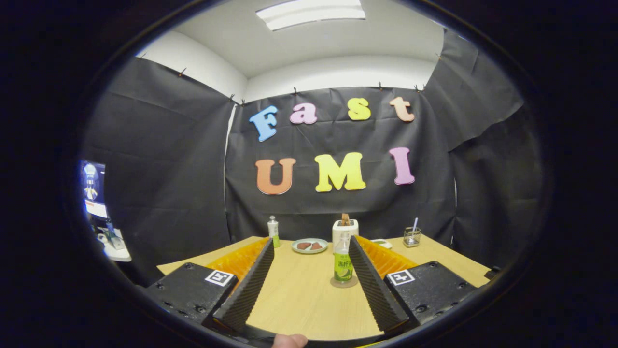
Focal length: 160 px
Q1. So is the white toaster located at (345,228) further from the camera than 100 cm, would you say? Yes or no?
A1. No

Q2. Need depth of pixel (342,83) from the camera. (in cm) Just the number.
A2. 121.3

Q3. What's the distance from my viewpoint to the round coaster located at (352,283), in cm? Just the number.
A3. 35.4

Q4. How far back from the lens is the plate located at (309,246), in cm? Just the number.
A4. 74.4

Q5. the depth at pixel (369,253), in cm? Just the number.
A5. 10.8

Q6. In the actual world, the plate located at (309,246) is how far from pixel (369,253), in cm? Just the number.
A6. 72.5

Q7. What's the depth of pixel (365,126) in this frame, in cm? Just the number.
A7. 104.7

Q8. What's the depth of pixel (402,115) in this frame, in cm? Just the number.
A8. 100.5

